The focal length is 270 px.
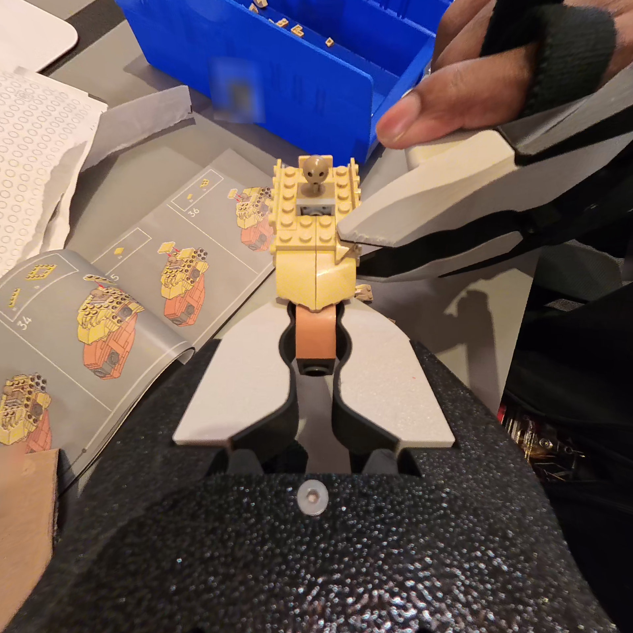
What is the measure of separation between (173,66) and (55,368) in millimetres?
328

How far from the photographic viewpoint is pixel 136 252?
0.782 ft

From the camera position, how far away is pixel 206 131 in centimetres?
29.1

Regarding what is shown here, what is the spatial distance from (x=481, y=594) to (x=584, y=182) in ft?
0.457

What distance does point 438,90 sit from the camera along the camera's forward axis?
84 mm

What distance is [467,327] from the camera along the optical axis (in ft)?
0.871

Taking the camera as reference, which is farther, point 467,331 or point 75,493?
point 467,331

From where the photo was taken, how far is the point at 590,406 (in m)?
0.215

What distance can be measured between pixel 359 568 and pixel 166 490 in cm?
3.9

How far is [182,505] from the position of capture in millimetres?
48

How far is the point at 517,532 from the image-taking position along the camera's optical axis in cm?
4.8

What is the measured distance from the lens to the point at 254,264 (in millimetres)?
251

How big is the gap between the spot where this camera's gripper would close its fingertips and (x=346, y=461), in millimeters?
150

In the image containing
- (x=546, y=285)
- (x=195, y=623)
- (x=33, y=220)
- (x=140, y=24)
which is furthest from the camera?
(x=546, y=285)

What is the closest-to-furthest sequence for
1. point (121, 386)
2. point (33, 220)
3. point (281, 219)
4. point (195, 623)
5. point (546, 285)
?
point (195, 623)
point (281, 219)
point (121, 386)
point (33, 220)
point (546, 285)

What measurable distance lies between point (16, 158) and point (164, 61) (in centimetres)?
18.5

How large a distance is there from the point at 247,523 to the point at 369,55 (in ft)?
1.612

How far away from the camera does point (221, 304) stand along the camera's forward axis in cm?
23.6

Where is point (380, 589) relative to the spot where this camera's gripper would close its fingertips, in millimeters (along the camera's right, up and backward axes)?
(10, -51, 104)

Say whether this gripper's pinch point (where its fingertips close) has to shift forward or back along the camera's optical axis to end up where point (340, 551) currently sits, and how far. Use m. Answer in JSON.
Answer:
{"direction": "back", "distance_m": 0.100}

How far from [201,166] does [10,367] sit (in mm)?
233

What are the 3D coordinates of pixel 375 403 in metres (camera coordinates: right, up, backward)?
(0.016, -0.023, -0.071)

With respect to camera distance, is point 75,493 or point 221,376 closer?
point 221,376

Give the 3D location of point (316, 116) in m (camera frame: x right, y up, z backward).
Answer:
(0.000, 0.189, -0.251)

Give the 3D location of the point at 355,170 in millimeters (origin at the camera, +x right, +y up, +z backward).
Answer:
(17, 64, -117)

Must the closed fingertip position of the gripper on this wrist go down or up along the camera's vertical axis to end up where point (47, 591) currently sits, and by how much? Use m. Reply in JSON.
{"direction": "down", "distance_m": 0.054}

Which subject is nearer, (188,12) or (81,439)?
(81,439)
